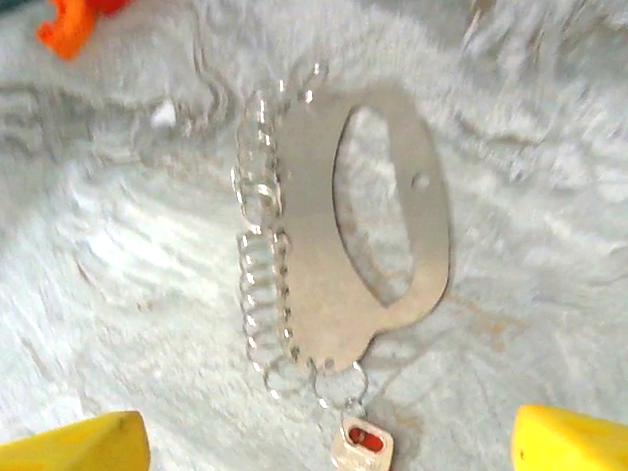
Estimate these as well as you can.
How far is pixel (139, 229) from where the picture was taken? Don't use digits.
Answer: Twenty-eight centimetres
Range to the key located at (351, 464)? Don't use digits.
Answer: Eighteen centimetres
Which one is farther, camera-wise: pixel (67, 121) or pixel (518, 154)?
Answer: Pixel (67, 121)
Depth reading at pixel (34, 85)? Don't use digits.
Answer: Forty centimetres
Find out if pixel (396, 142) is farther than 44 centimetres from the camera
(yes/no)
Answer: No
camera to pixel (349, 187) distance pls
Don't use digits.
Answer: Twenty-two centimetres
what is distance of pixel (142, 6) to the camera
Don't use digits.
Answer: Thirty-seven centimetres
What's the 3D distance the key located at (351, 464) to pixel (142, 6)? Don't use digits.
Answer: Thirty-six centimetres
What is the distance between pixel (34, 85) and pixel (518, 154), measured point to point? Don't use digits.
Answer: Thirty-nine centimetres
